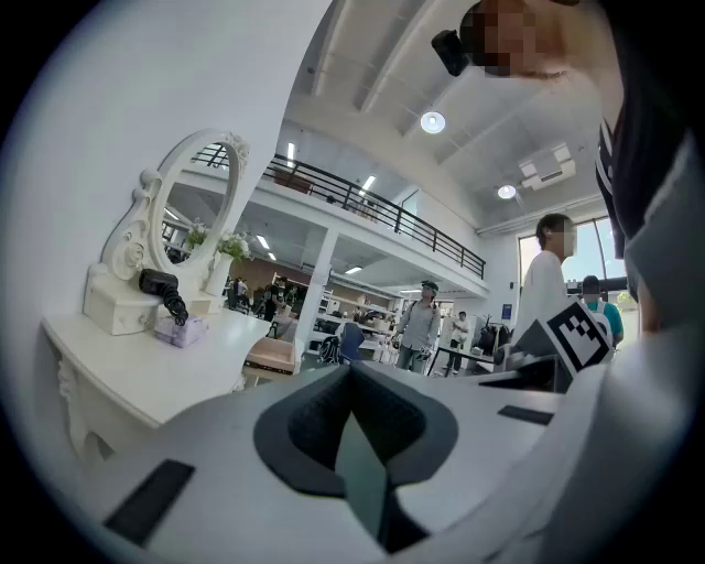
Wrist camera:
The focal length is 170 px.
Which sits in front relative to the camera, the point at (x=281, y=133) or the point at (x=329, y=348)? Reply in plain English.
Going with the point at (x=329, y=348).

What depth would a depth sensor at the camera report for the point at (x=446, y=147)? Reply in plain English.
The depth is 3.63 m.

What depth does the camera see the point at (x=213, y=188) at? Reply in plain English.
About 2.30 m from the camera.

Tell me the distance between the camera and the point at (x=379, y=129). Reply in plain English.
I'd estimate 3.62 m.

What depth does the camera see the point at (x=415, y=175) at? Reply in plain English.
Roughly 4.16 m.

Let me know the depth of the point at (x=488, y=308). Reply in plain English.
Close to 4.39 m.

